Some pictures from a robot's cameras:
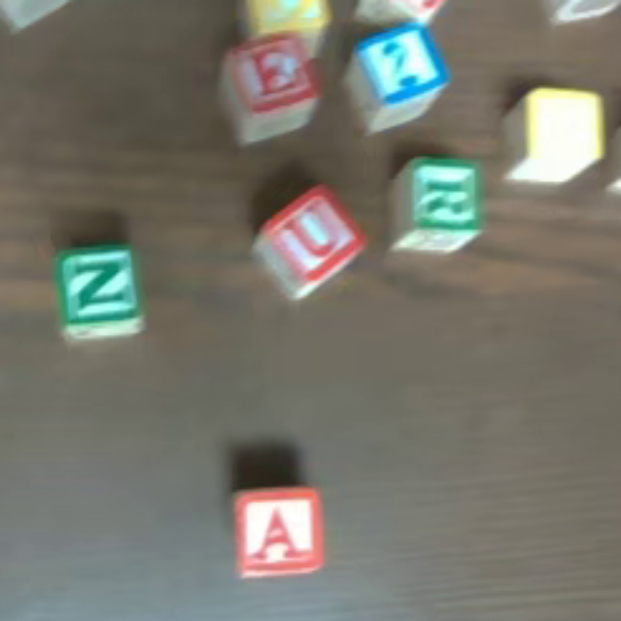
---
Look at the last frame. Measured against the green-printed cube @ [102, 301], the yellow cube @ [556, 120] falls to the right in the image.
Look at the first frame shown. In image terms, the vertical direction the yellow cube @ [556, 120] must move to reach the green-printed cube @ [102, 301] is down.
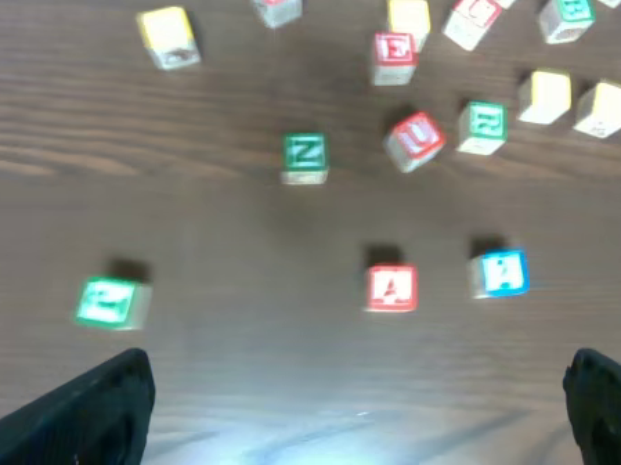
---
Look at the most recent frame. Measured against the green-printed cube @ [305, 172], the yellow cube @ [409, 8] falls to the right in the image.
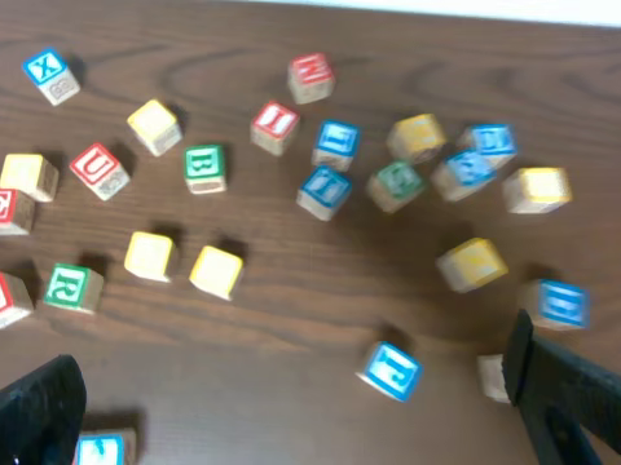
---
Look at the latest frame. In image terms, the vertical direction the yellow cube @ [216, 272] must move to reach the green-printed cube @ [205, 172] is up.
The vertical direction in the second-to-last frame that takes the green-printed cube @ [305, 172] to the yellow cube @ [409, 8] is up.
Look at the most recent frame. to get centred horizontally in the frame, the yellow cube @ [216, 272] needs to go right.
